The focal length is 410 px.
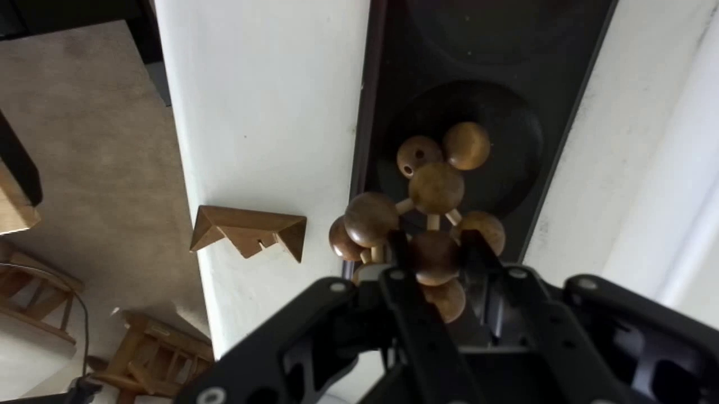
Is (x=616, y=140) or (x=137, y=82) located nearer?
(x=616, y=140)

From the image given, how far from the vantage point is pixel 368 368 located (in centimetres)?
31.2

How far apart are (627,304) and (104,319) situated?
212.2 cm

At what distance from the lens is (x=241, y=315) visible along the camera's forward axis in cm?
28.4

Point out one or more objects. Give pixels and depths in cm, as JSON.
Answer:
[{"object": "wooden balls", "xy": [436, 187], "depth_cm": 17.1}, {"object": "dark tray", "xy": [553, 89], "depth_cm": 20.6}, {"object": "white windowsill counter", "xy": [269, 85], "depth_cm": 21.0}]

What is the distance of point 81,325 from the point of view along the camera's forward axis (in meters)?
1.789

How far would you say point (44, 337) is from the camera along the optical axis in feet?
4.733

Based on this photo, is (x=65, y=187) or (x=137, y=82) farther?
(x=65, y=187)

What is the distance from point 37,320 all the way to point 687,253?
6.246 feet

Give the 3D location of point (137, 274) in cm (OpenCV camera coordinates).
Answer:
(-92.3, 28.9, 169.5)

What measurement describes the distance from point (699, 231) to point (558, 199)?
7.6 centimetres

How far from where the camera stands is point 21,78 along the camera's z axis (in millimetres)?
1293

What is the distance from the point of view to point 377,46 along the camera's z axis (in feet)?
0.640

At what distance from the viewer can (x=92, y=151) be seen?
1.427 m

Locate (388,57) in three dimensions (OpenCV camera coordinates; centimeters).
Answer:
(1.3, -7.0, 19.7)

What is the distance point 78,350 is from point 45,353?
0.475 meters

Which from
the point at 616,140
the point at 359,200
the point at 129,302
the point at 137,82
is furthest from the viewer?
the point at 129,302

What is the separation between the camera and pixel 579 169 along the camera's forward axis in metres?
0.235
